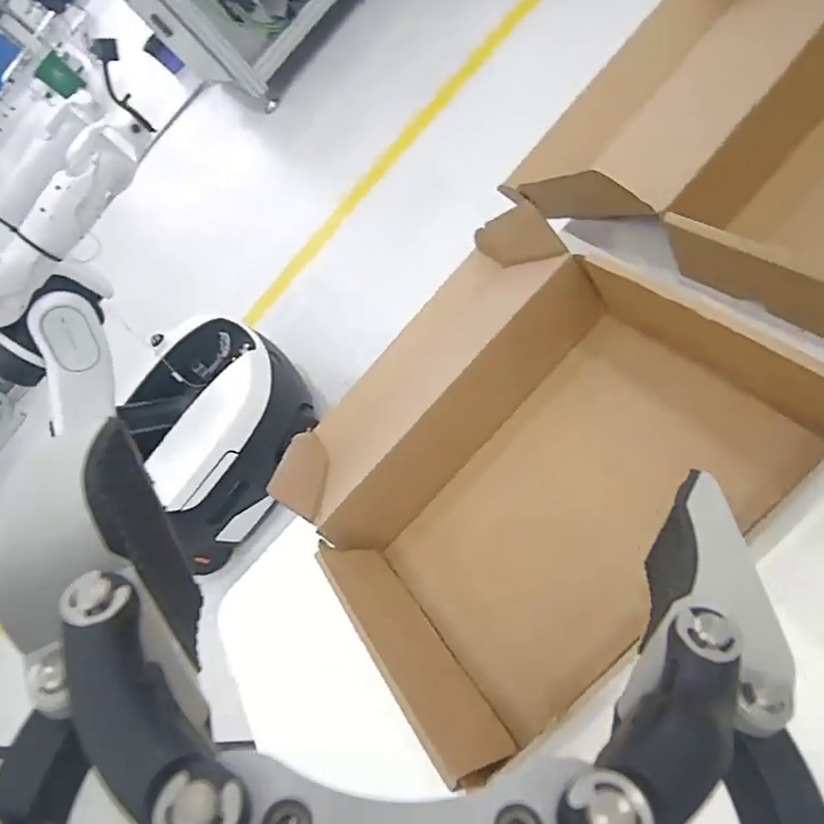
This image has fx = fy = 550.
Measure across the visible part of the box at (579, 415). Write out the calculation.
Actual size ≈ 32.5 cm
Edges: (359, 632), (699, 298)
Apparent size = √((699 − 359)² + (632 − 298)²) = 477 px
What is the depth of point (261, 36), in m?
2.624
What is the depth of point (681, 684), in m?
0.076
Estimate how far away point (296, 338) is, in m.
1.913
